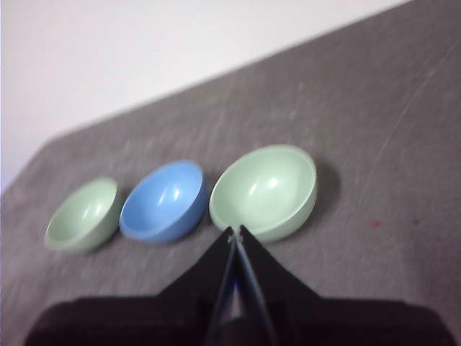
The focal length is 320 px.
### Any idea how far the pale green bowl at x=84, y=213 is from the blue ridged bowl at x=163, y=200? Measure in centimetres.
16.4 centimetres

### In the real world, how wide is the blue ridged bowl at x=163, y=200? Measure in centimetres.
13.0 centimetres

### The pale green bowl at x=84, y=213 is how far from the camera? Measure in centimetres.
57.7 centimetres

